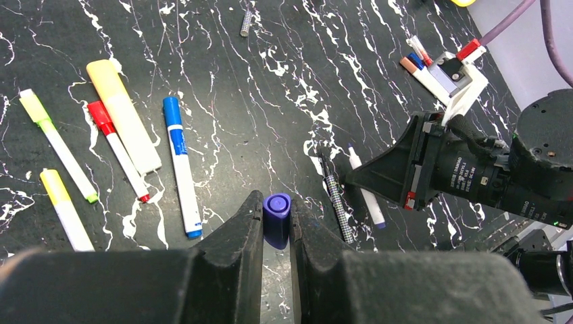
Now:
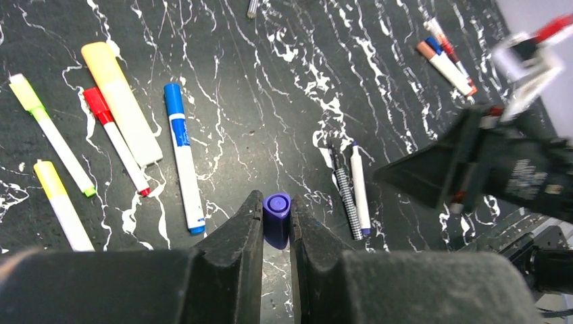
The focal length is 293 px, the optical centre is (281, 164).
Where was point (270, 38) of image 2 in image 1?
[262, 55]
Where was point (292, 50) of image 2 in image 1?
[282, 66]
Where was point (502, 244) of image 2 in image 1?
[489, 247]
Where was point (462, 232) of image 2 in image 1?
[449, 236]
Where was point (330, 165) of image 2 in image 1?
[321, 173]
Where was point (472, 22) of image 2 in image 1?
[452, 39]
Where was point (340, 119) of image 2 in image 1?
[329, 129]
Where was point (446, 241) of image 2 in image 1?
[435, 244]
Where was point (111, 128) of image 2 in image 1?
[113, 139]
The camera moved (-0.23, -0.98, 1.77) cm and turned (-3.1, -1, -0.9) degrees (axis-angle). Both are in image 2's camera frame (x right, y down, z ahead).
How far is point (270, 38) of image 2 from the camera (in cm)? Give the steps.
In image 1: (262, 55)
Lens distortion: small
Without the rotation = (262, 55) rotated by (3.1, 1, 0.9) degrees = (269, 36)
Disparity in y = 36 - 38 = -2 px, too small to triangulate
Estimated depth ≈ 35.3 cm
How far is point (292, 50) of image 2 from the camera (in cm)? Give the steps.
In image 1: (282, 66)
Lens distortion: small
Without the rotation = (282, 66) rotated by (3.1, 1, 0.9) degrees = (289, 48)
Disparity in x = 289 - 292 = -3 px, too small to triangulate
Estimated depth ≈ 36.2 cm
